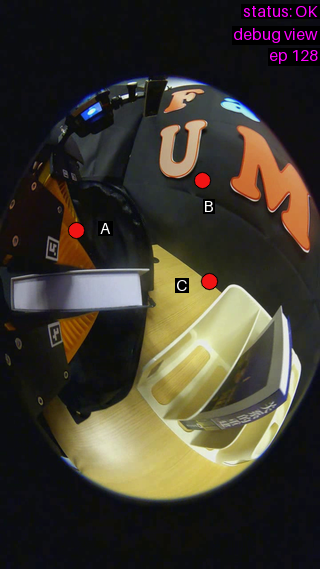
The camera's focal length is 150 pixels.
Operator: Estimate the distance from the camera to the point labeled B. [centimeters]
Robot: From where the picture was taken, the point labeled B is about 36.8 centimetres away.
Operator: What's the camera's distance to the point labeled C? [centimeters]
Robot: Along the camera's viewing axis, the point labeled C is 55.1 centimetres out.
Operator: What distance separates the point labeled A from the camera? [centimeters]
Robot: Along the camera's viewing axis, the point labeled A is 10.2 centimetres out.
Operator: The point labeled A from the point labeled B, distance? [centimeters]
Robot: The point labeled A and the point labeled B sit about 48.8 centimetres from each other.
